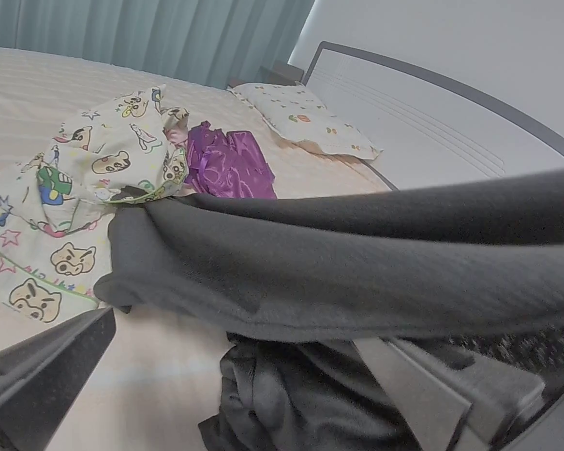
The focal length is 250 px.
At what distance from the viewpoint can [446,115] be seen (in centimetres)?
74.1

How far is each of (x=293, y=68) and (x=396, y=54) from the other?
72.7 centimetres

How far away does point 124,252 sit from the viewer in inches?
7.66

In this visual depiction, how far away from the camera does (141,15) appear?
3.028ft

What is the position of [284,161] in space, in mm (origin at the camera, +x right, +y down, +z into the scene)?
(10, -172, 669)

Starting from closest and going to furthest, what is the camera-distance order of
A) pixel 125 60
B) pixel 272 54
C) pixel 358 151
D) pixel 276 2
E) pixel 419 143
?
pixel 419 143
pixel 358 151
pixel 125 60
pixel 276 2
pixel 272 54

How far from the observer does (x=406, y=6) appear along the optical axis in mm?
810

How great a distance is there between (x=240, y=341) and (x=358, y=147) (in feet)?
2.87

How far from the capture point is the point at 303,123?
0.82 metres

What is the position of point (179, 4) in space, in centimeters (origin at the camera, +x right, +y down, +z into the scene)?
(-51.3, -121.6, 97.3)

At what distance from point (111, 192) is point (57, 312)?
149 millimetres

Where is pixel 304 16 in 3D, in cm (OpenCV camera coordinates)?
(21.8, -135.4, 133.1)

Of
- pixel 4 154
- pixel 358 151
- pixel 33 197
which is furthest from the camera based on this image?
pixel 358 151

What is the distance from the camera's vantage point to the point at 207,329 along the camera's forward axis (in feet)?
0.77

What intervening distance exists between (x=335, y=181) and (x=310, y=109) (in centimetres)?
46.3

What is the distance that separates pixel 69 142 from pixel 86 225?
0.12 metres

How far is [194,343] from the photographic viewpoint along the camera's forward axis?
0.715 ft

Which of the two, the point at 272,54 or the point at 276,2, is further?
the point at 272,54

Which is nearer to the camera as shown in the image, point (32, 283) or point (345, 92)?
point (32, 283)

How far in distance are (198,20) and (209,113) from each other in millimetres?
905

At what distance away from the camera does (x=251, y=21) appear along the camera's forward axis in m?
1.25

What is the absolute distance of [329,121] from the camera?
90.2cm

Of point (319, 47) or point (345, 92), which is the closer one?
point (345, 92)
